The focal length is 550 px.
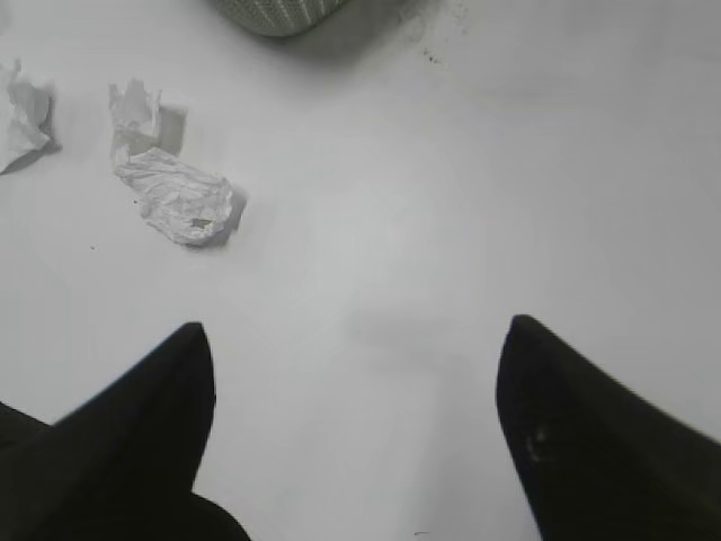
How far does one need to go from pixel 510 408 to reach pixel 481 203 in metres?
0.177

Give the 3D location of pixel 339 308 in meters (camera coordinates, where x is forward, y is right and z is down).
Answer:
(0.282, -0.012, 0.030)

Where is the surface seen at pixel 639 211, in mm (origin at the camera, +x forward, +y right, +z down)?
(261, 129, -18)

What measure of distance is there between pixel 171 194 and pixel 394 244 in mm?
133

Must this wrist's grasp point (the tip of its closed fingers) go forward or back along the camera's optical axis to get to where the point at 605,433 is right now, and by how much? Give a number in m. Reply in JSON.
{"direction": "back", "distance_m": 0.043}

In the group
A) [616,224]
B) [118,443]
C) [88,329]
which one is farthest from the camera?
[88,329]

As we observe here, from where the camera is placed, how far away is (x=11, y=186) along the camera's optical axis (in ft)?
1.143

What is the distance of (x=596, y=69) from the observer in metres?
0.280

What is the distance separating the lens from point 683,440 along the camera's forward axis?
77mm

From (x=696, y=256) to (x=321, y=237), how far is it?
178mm

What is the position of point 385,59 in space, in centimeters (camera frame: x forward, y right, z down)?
(30.8, 1.3, -10.6)

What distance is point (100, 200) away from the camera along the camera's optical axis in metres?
0.330

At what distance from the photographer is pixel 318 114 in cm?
30.9

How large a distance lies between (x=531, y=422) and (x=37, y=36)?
0.405m

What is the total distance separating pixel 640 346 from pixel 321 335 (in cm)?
14.9

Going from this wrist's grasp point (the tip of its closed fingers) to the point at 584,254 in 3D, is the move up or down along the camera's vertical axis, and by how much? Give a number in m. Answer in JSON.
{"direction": "up", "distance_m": 0.023}

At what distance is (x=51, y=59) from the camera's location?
36.4 cm

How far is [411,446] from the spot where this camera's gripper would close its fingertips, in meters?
0.157

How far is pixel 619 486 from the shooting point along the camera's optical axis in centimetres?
7.4

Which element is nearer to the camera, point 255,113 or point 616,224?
point 616,224

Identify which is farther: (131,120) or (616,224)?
(131,120)

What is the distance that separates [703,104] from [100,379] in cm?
33.9

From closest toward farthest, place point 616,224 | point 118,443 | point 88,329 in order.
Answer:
point 118,443 < point 616,224 < point 88,329

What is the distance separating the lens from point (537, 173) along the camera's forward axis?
0.903 ft

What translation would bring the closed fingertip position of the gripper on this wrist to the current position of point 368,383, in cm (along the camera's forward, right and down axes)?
(15.0, 0.4, 4.0)

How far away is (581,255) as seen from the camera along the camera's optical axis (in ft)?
0.861
